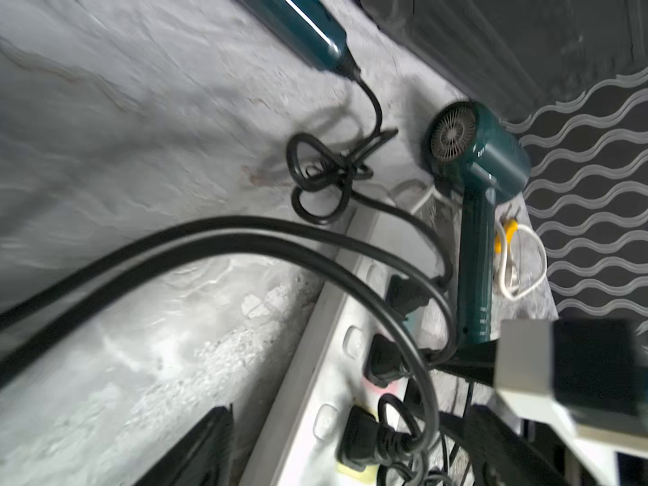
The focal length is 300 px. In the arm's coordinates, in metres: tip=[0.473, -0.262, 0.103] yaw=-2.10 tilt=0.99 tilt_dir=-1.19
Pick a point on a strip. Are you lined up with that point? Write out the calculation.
Strip: at (301, 419)
Where the gripper would land if lowered vertically: (237, 390)
Error right in the picture ≈ 0.024 m
Error up in the picture ≈ -0.013 m
Picture right, in the arm's axes = (cos(yaw), sin(yaw)) = (cos(-2.10), sin(-2.10)) = (-0.505, -0.863)
Picture up, in the arm's axes = (-sin(yaw), cos(yaw)) = (0.863, -0.505)
Move = error right · picture right + error up · picture up = 0.024 · (-0.505, -0.863) + (-0.013) · (0.863, -0.505) = (-0.023, -0.014) m
Goal = tip + move = (0.473, -0.262) + (-0.023, -0.014) = (0.450, -0.276) m
Length of the move = √((-0.023)² + (-0.014)²) = 0.027 m
Lined up (within 0.02 m)? 0.027 ≥ 0.02, so no
